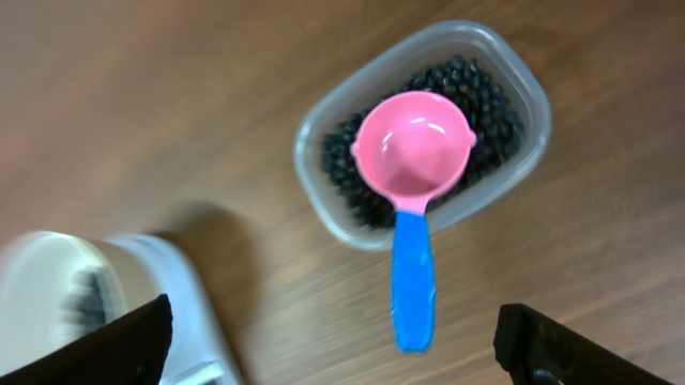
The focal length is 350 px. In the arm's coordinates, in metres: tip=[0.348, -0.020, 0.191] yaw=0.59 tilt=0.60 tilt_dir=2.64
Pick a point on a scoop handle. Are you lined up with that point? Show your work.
Scoop handle: pixel (412, 255)
Where the gripper would land, going straight down: (400, 269)
Error right in the image ≈ 0.007 m
Error up in the image ≈ 0.009 m
Image right, in the arm's axes = (cos(yaw), sin(yaw)) = (cos(0.59), sin(0.59)) = (0.831, 0.556)
Image up, in the arm's axes = (-sin(yaw), cos(yaw)) = (-0.556, 0.831)
Move = error right × image right + error up × image up = 0.007 × (0.831, 0.556) + 0.009 × (-0.556, 0.831) = (0.001, 0.011) m
New position = tip + move = (0.348, -0.020) + (0.001, 0.011) = (0.349, -0.009) m
Length of the move = √(0.001² + 0.011²) = 0.011 m
Lined up (within 0.02 m)? 0.011 < 0.02, so yes
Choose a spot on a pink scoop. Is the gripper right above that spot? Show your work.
Pink scoop: pixel (414, 142)
Where the gripper would land, going straight down: (400, 269)
Error right in the image ≈ 0.006 m
Error up in the image ≈ 0.086 m
Image right, in the arm's axes = (cos(yaw), sin(yaw)) = (cos(0.59), sin(0.59)) = (0.831, 0.556)
Image up, in the arm's axes = (-sin(yaw), cos(yaw)) = (-0.556, 0.831)
Move = error right × image right + error up × image up = 0.006 × (0.831, 0.556) + 0.086 × (-0.556, 0.831) = (-0.043, 0.075) m
New position = tip + move = (0.348, -0.020) + (-0.043, 0.075) = (0.305, 0.055) m
Length of the move = √((-0.043)² + 0.075²) = 0.086 m
Lined up (within 0.02 m)? 0.086 ≥ 0.02, so no
